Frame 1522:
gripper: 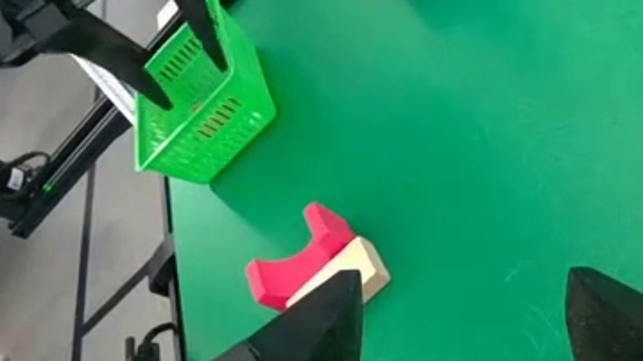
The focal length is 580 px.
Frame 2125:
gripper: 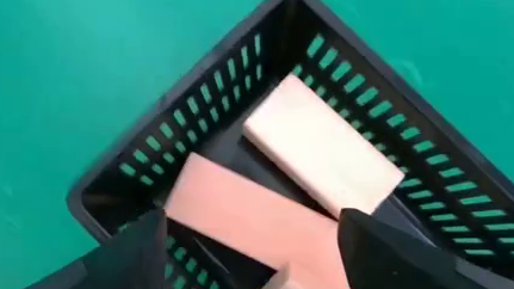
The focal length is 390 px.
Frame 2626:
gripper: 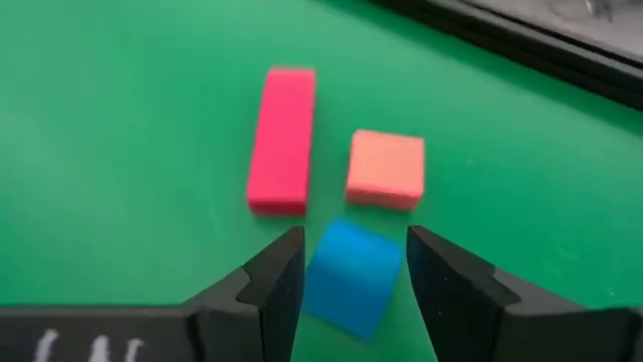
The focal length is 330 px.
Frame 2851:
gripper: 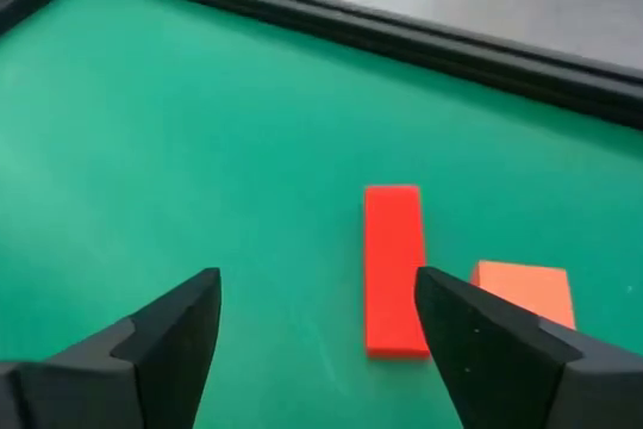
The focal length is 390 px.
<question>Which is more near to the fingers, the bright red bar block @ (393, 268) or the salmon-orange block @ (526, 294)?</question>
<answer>The bright red bar block.</answer>
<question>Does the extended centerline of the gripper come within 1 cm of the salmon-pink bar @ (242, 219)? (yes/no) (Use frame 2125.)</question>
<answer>No.</answer>
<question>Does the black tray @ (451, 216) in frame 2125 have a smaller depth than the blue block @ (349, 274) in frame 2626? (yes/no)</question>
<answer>No.</answer>
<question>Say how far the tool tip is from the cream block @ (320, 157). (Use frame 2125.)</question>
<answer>5.7 cm.</answer>
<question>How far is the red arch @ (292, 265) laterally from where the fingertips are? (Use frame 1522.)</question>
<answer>7.5 cm to the left.</answer>
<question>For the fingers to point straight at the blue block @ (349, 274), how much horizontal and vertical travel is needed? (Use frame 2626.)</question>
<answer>0.1 cm to the left, then 1.5 cm down.</answer>
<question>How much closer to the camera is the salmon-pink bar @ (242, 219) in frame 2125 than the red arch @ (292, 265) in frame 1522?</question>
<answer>17.4 cm.</answer>
